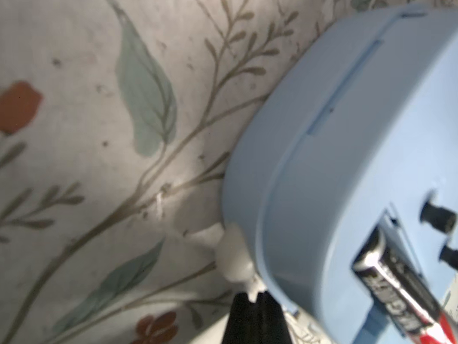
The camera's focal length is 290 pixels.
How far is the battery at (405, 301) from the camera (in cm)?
7.4
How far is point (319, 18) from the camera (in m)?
0.087
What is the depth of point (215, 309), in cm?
9.3
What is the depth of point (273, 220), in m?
0.068
